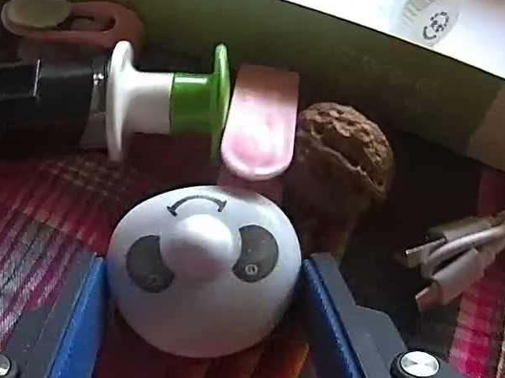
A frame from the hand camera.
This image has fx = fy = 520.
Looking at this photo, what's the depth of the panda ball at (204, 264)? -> 10.7 centimeters
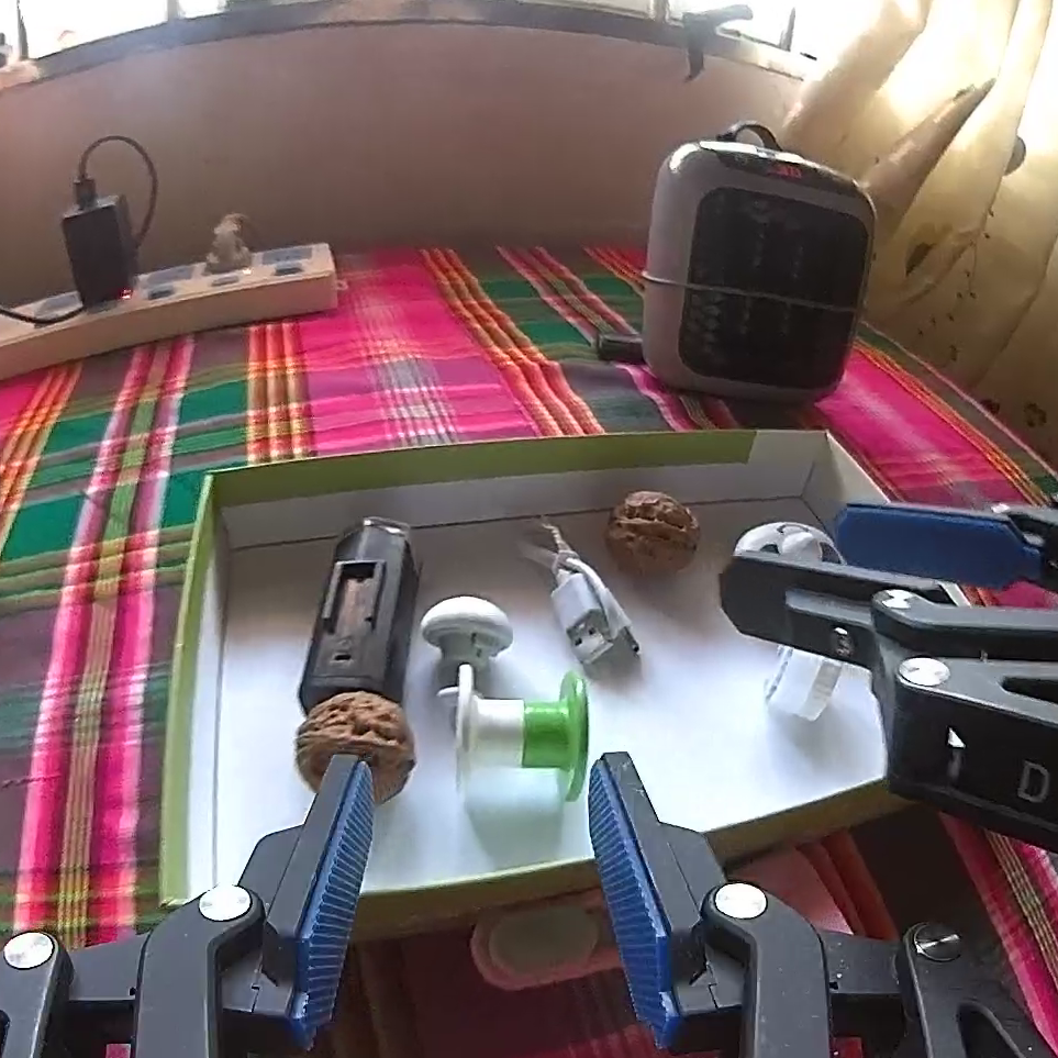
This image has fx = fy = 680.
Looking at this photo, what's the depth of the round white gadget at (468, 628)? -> 18.6 centimeters
